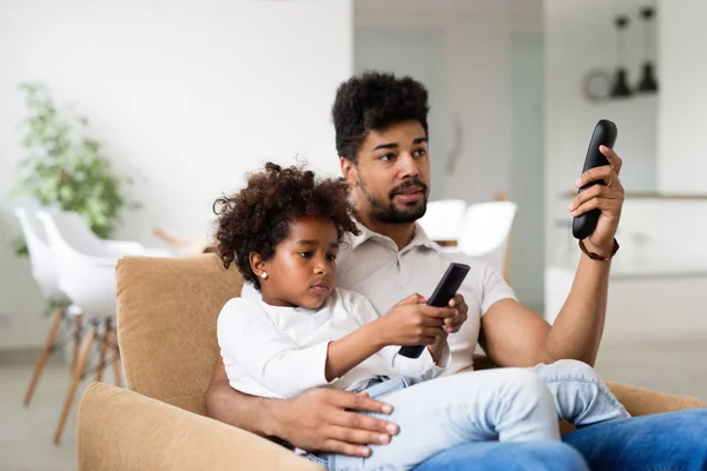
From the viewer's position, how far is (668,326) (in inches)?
250

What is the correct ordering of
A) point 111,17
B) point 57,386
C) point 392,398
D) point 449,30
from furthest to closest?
1. point 449,30
2. point 111,17
3. point 57,386
4. point 392,398

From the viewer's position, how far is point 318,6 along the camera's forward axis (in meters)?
6.22

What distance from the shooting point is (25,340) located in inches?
228

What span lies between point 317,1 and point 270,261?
4.83 metres

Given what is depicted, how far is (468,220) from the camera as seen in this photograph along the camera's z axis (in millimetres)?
4691

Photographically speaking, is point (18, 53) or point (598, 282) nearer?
point (598, 282)

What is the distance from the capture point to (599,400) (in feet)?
4.97

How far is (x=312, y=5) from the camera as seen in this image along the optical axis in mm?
6211

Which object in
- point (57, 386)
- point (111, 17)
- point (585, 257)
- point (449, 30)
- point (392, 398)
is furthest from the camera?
point (449, 30)

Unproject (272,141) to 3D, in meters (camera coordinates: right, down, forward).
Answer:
(-0.53, -0.62, 6.13)

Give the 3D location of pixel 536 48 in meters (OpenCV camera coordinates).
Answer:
(1.63, -1.66, 8.26)

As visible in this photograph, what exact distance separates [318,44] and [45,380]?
2.78 m

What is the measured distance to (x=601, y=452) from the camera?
1.45 meters

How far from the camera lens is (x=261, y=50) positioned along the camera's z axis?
6156mm

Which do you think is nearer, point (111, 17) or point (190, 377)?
point (190, 377)

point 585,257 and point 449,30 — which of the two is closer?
point 585,257

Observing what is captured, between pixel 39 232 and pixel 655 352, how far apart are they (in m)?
3.64

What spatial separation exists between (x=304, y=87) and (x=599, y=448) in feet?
16.3

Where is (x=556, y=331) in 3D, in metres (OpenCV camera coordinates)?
(0.38, 0.18, 1.74)

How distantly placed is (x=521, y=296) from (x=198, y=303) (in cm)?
660

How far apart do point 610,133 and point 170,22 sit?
490 cm

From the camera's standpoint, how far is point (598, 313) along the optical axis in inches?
67.3
